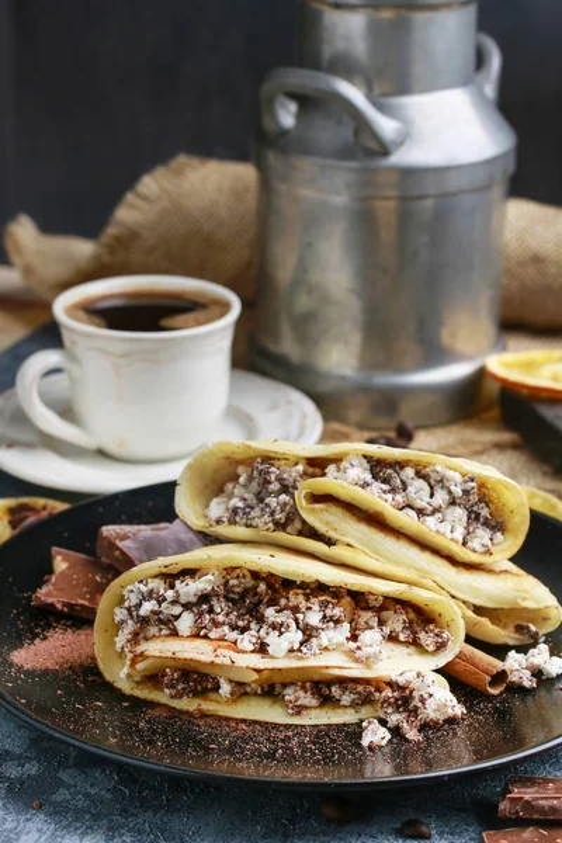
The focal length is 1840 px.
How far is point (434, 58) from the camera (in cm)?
84.2
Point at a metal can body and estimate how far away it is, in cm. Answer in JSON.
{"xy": [380, 301], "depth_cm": 86.4}
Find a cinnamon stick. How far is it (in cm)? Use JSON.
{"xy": [478, 670], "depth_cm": 59.7}
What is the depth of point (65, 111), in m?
1.18
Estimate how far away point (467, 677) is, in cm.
59.9
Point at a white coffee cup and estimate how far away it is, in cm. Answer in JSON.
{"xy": [136, 377], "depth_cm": 79.3}
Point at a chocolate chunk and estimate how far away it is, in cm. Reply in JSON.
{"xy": [145, 543], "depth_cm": 64.9}
